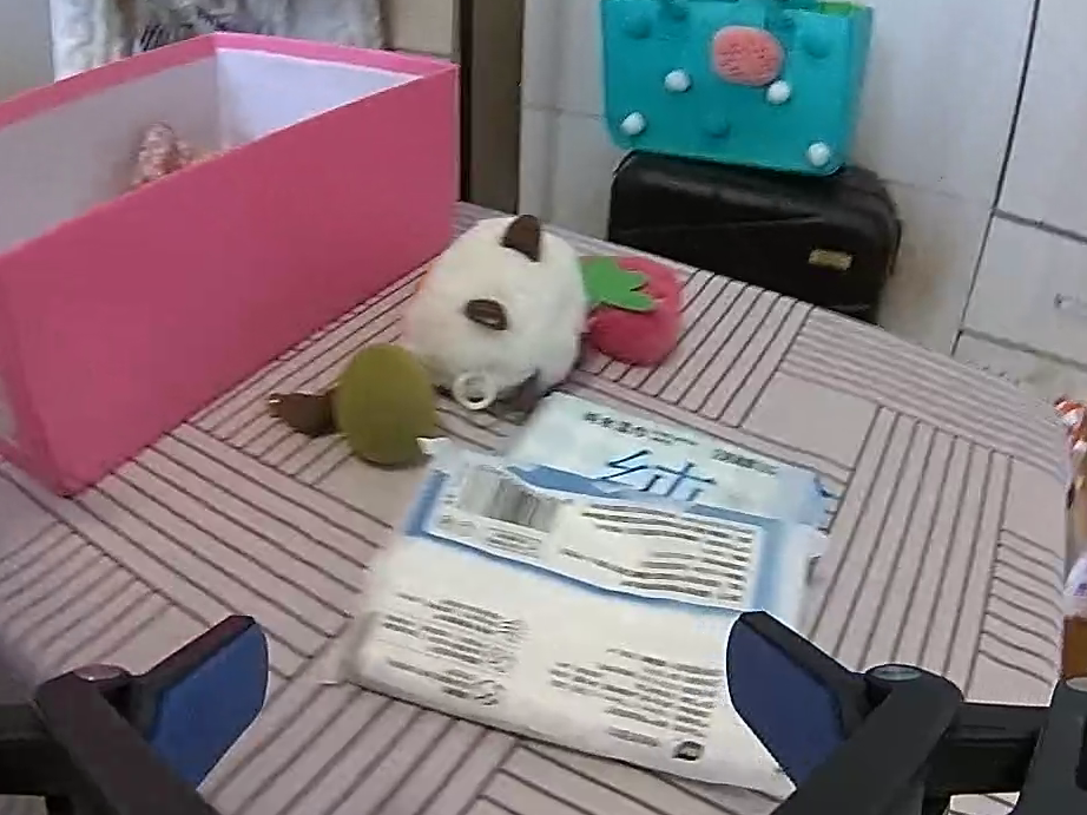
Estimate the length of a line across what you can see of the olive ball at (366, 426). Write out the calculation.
Real size ≈ 4.2 cm
Endpoints: (339, 373), (387, 468)
Apparent size = √((387 − 339)² + (468 − 373)²) = 106 px
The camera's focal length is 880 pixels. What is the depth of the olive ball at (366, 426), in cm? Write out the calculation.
Depth = focal length × real size / apparent size = 880 × 4.2 / 106 = 34.9 cm
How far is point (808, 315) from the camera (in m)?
0.472
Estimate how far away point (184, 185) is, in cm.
32.5
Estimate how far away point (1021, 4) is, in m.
0.870
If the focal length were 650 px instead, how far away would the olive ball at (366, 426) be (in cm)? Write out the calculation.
Depth = focal length × real size / apparent size = 650 × 4.2 / 106 = 25.8 cm
